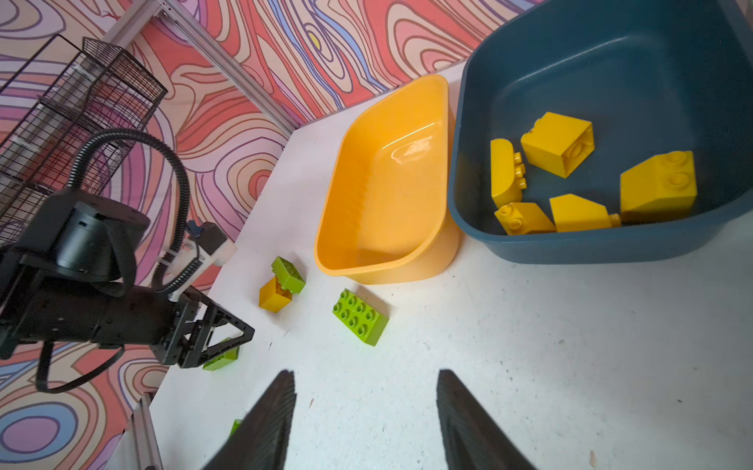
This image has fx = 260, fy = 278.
Prompt: Hand placement for shoving the yellow lego at pixel 558,144 away from the gripper: left or right side of it, from the camera's view?
Response: Left

Prompt: Turning the picture 90 degrees anticlockwise into portrait, which half would hold the dark blue container at pixel 641,67, the top or bottom?
Response: Top

Prompt: Pulling the yellow lego at pixel 558,144 to centre it in the picture: is the trailing edge its left or right side?
Response: Right

Prompt: After a horizontal flip (left swapped with right), which half of the image would the part of the dark blue container at pixel 641,67 be in, left or right?
Response: Left

